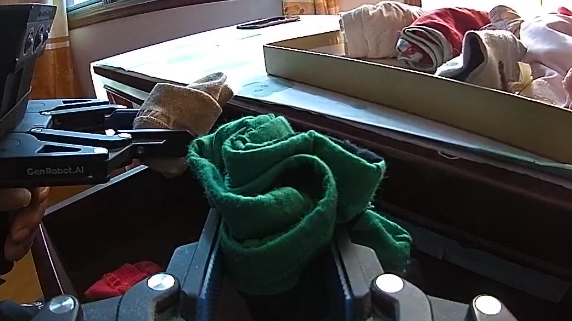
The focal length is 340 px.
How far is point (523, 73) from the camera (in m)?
0.17
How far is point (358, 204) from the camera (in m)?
0.10
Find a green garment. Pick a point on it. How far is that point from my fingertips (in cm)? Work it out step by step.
Where the fingertips would meet: pixel (275, 225), depth ≈ 12.9 cm
Green garment: pixel (281, 188), depth ≈ 9.5 cm
Forward = object depth - fingertip depth = 9.5 - 12.9 = -3.4 cm
Right of the fingertips ≈ 0.1 cm
Down from the fingertips ≈ -2.1 cm
Total distance = √(forward² + right² + down²) = √((-3.4)² + 0.1² + (-2.1)²) = 4.0 cm
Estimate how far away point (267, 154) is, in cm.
10.0
